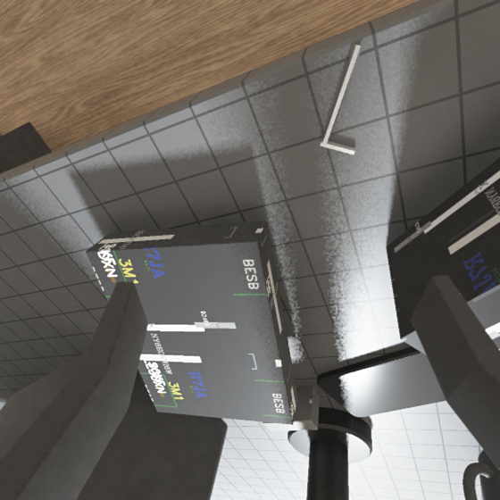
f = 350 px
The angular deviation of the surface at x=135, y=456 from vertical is 0°.
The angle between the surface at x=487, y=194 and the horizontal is 90°.
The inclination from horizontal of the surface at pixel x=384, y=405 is 0°.
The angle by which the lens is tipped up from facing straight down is 41°.
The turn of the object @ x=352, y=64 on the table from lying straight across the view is 79°.
